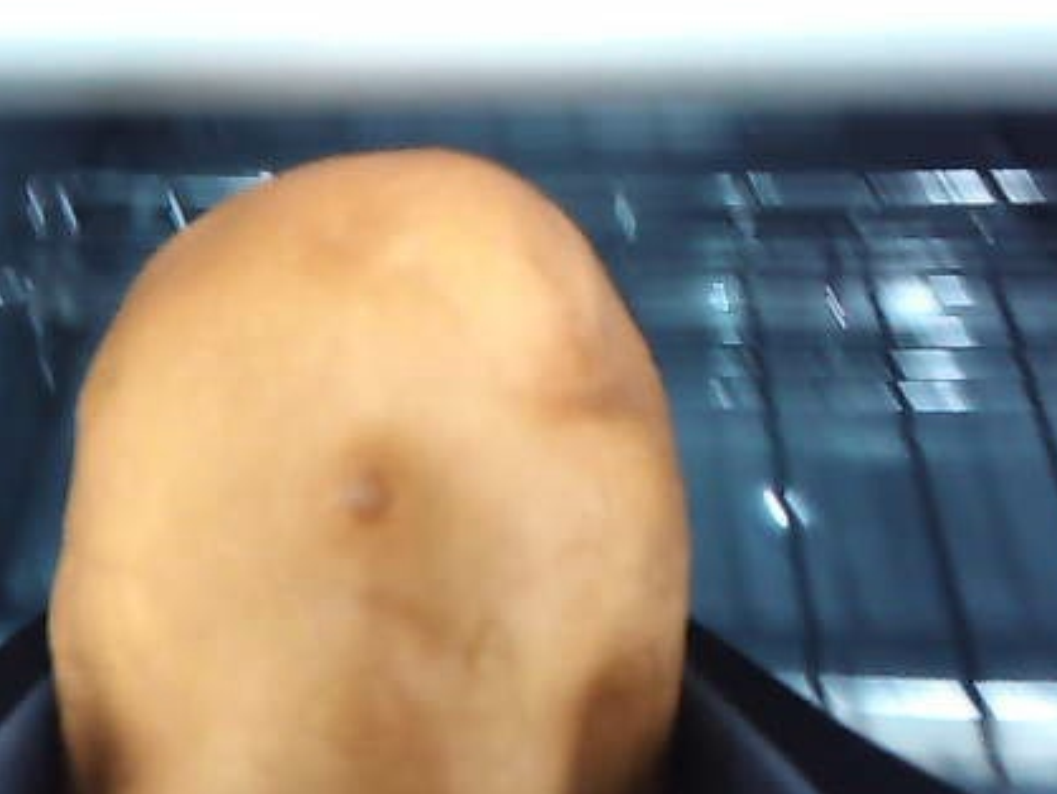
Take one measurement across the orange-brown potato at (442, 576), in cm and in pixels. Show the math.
Physical size ≈ 5.2 cm
Edge pixels: (56, 579), (686, 575)
Apparent size = √((686 - 56)² + (579 - 575)²) = 630 px
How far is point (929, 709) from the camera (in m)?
0.215
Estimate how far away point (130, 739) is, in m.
0.087
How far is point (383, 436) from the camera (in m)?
0.082
